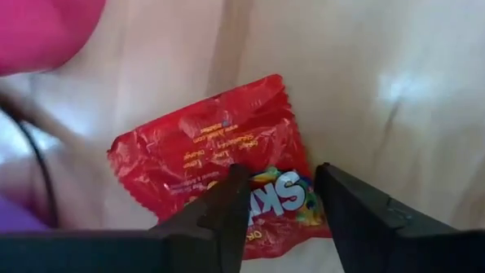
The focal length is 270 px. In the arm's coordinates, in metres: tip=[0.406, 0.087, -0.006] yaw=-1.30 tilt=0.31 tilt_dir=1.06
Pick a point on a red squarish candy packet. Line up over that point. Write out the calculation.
Red squarish candy packet: at (213, 154)
Going straight down, the gripper lands at: (287, 174)
Offset right in the image ≈ -0.027 m
Offset up in the image ≈ 0.010 m
Image right, in the arm's axes = (cos(yaw), sin(yaw)) = (cos(-1.30), sin(-1.30)) = (0.267, -0.964)
Image up, in the arm's axes = (-sin(yaw), cos(yaw)) = (0.964, 0.267)
Move = offset right · image right + offset up · image up = -0.027 · (0.267, -0.964) + 0.010 · (0.964, 0.267) = (0.002, 0.029) m
New position = tip + move = (0.406, 0.087) + (0.002, 0.029) = (0.408, 0.116) m
Distance to move = √(0.002² + 0.029²) = 0.029 m
Lined up before the move (within 0.02 m)? 0.029 ≥ 0.02, so no
